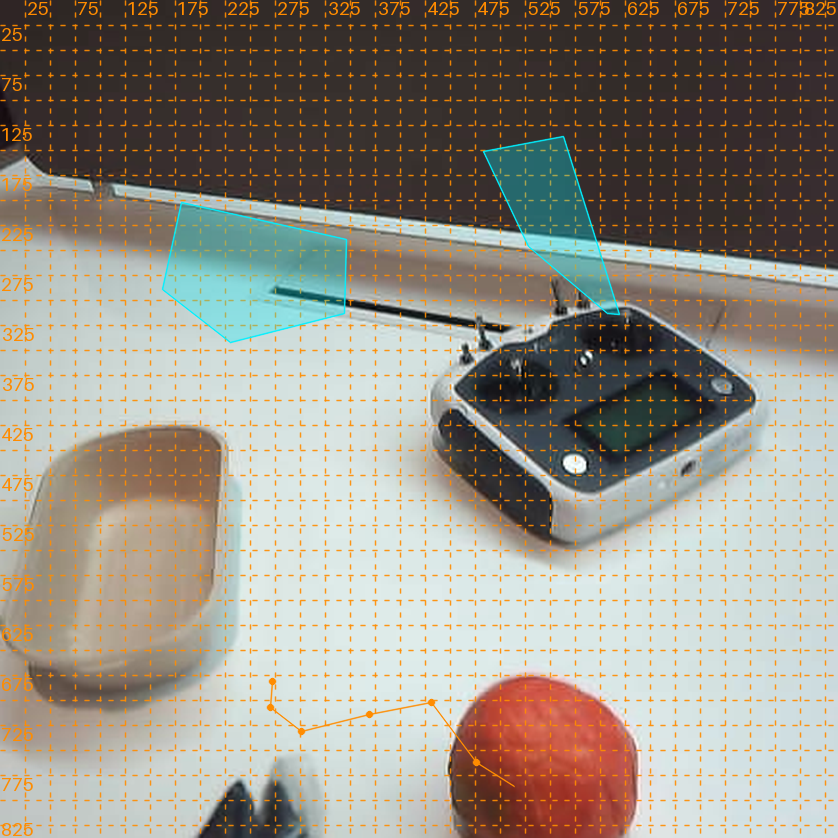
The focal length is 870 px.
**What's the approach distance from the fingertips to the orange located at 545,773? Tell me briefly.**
About 15.9 cm.

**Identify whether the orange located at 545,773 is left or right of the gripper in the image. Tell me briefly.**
For the orange located at 545,773, it's right.

